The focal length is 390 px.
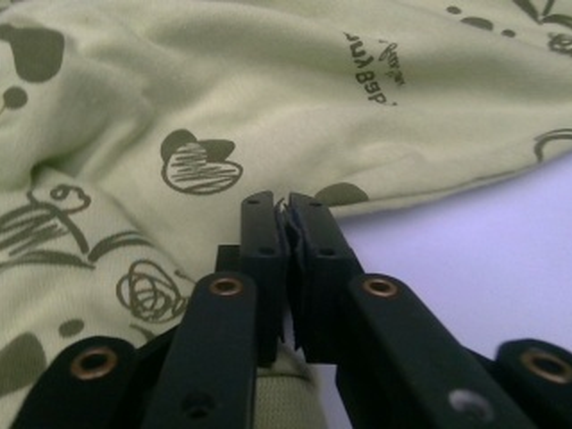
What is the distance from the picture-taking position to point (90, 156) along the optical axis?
5.56 inches

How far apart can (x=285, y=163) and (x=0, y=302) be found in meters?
0.098

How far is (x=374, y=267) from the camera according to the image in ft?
0.416

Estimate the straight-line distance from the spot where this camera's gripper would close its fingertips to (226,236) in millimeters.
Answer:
25

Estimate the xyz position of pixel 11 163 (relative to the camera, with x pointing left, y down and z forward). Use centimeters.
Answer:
(9.0, -1.7, 11.9)

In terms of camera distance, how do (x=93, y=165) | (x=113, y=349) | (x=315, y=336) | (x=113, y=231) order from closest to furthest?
(x=113, y=349), (x=315, y=336), (x=113, y=231), (x=93, y=165)

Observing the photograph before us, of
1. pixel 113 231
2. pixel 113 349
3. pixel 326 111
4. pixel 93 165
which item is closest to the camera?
pixel 113 349

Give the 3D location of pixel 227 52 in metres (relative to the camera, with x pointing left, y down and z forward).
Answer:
(0.025, -0.069, 0.165)

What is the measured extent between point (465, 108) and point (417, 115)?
0.023 m

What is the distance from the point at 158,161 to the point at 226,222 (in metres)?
0.040

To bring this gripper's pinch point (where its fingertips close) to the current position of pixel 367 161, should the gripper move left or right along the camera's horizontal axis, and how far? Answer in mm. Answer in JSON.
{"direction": "right", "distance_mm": 33}

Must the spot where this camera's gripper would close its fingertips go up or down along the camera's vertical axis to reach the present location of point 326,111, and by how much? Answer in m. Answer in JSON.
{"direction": "up", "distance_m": 0.049}

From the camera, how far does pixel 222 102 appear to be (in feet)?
0.537

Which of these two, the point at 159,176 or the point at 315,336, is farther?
the point at 159,176

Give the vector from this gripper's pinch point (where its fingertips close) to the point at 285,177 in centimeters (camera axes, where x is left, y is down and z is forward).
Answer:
(-0.1, -2.0, 3.1)

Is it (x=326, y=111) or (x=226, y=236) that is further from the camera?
(x=326, y=111)

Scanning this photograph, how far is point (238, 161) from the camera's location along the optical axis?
146 mm

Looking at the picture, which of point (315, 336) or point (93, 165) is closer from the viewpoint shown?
point (315, 336)

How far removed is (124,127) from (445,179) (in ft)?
0.403

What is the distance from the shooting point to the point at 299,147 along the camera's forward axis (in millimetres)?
148

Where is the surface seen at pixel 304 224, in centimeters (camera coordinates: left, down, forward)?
(-0.4, 0.2, 9.2)

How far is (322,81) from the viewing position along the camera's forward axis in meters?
0.172

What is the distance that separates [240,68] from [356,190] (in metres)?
0.076

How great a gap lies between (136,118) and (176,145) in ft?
0.063

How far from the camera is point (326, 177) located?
0.146 metres

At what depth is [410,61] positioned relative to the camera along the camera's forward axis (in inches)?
6.81

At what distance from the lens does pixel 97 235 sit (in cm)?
11.6
